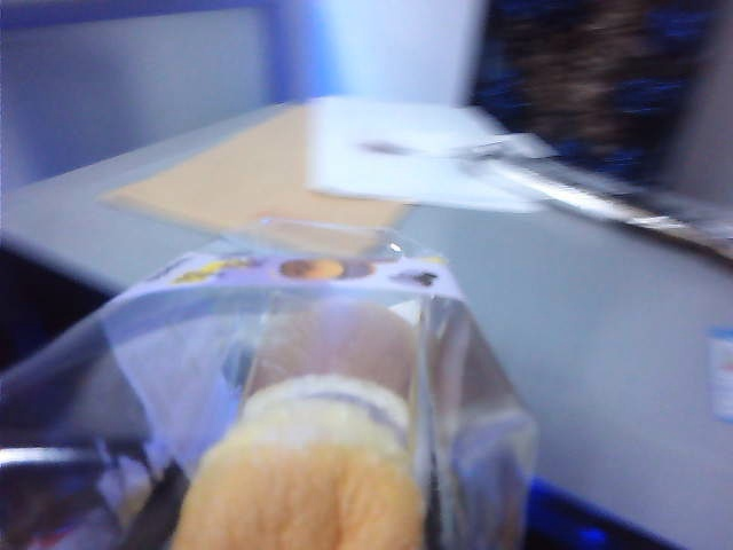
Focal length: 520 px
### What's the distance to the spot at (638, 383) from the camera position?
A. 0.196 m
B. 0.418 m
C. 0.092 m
A. 0.196 m

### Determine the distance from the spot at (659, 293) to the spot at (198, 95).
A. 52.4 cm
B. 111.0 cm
A. 52.4 cm

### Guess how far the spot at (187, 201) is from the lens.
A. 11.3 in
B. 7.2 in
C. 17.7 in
A. 11.3 in

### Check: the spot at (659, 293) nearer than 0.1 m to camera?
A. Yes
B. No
B. No

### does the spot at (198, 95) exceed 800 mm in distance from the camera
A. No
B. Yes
A. No

